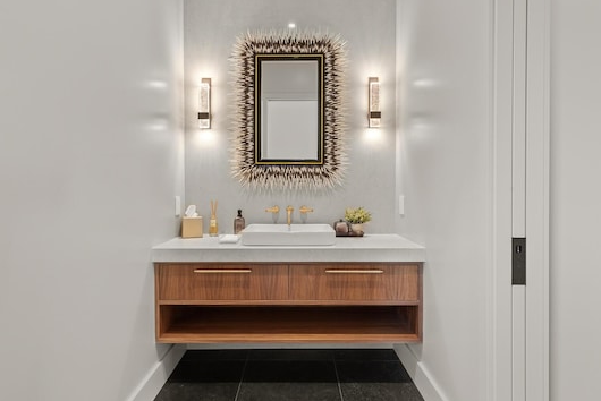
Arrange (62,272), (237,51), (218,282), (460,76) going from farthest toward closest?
(237,51), (218,282), (460,76), (62,272)

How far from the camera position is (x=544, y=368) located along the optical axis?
4.39 ft

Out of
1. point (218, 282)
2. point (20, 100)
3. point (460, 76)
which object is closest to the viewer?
point (20, 100)

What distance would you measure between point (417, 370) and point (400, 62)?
6.07ft

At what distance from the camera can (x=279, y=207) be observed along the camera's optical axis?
2674 millimetres

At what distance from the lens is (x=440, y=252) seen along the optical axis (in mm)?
1857

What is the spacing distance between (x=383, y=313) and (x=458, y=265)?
96cm

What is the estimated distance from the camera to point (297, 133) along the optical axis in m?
2.68

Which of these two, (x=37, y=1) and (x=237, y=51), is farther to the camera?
(x=237, y=51)

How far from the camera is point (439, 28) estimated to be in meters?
1.85

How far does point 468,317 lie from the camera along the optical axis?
155 centimetres

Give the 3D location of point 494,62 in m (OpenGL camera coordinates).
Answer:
(0.65, 0.46, -1.34)

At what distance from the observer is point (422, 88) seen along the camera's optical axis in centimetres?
210

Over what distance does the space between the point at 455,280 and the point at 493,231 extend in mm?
407

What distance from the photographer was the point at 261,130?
2667 mm

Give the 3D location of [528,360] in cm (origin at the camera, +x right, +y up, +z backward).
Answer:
(76, -53, -134)

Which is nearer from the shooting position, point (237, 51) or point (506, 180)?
point (506, 180)

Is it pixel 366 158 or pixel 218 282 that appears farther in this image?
pixel 366 158

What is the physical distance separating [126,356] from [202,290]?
1.60 feet

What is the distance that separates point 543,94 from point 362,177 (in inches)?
57.1

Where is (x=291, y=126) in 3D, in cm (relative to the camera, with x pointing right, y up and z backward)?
(-6, 50, -267)

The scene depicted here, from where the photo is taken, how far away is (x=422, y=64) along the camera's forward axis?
2110 millimetres

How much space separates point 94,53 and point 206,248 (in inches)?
42.0
